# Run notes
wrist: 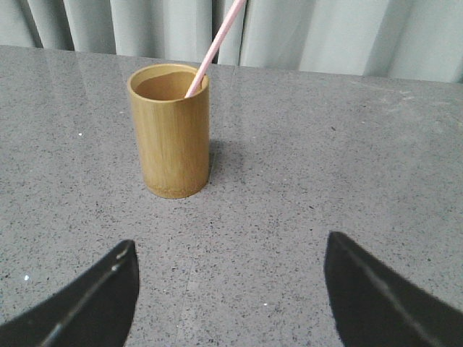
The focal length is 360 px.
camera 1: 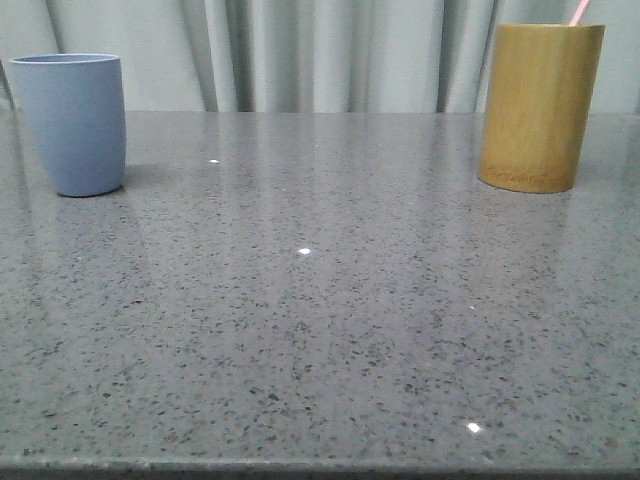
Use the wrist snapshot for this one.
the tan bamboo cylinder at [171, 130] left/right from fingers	2.4 inches left.
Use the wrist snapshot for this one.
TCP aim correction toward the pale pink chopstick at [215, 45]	0.7 inches left; 2.3 inches up.
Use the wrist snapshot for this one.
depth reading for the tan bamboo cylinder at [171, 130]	13.5 inches.
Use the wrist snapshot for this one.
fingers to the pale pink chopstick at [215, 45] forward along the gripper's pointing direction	10.8 inches.
